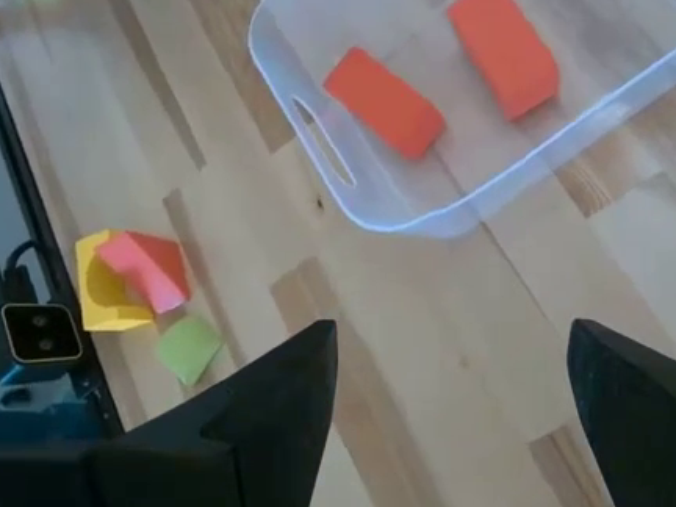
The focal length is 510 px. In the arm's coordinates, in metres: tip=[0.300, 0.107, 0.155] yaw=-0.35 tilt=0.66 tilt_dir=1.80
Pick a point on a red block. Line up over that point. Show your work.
Red block: at (141, 255)
Where the gripper would land: (553, 346)
Gap right in the image ≈ -0.244 m
Gap up in the image ≈ 0.055 m
Image right, in the arm's axes = (cos(yaw), sin(yaw)) = (cos(-0.35), sin(-0.35)) = (0.939, -0.343)
Image up, in the arm's axes = (-sin(yaw), cos(yaw)) = (0.343, 0.939)
Move = gap right * image right + gap up * image up = -0.244 * (0.939, -0.343) + 0.055 * (0.343, 0.939) = (-0.210, 0.135) m
Target = tip + move = (0.300, 0.107) + (-0.210, 0.135) = (0.090, 0.242) m
Length of the move = sqrt((-0.210)^2 + 0.135^2) = 0.250 m
Lined up to begin with (within 0.02 m)? 0.250 >= 0.02, so no
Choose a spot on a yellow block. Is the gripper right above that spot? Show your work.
Yellow block: at (110, 313)
Where the gripper would land: (553, 346)
Gap right in the image ≈ -0.264 m
Gap up in the image ≈ 0.018 m
Image right, in the arm's axes = (cos(yaw), sin(yaw)) = (cos(-0.35), sin(-0.35)) = (0.939, -0.343)
Image up, in the arm's axes = (-sin(yaw), cos(yaw)) = (0.343, 0.939)
Move = gap right * image right + gap up * image up = -0.264 * (0.939, -0.343) + 0.018 * (0.343, 0.939) = (-0.242, 0.107) m
Target = tip + move = (0.300, 0.107) + (-0.242, 0.107) = (0.058, 0.214) m
Length of the move = sqrt((-0.242)^2 + 0.107^2) = 0.265 m
Lined up (within 0.02 m)? 0.265 >= 0.02, so no
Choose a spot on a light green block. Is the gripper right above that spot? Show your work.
Light green block: at (190, 345)
Where the gripper would land: (553, 346)
Gap right in the image ≈ -0.215 m
Gap up in the image ≈ 0.000 m
Image right, in the arm's axes = (cos(yaw), sin(yaw)) = (cos(-0.35), sin(-0.35)) = (0.939, -0.343)
Image up, in the arm's axes = (-sin(yaw), cos(yaw)) = (0.343, 0.939)
Move = gap right * image right + gap up * image up = -0.215 * (0.939, -0.343) + 0.000 * (0.343, 0.939) = (-0.202, 0.074) m
Target = tip + move = (0.300, 0.107) + (-0.202, 0.074) = (0.098, 0.181) m
Length of the move = sqrt((-0.202)^2 + 0.074^2) = 0.215 m
Lined up (within 0.02 m)? 0.215 >= 0.02, so no
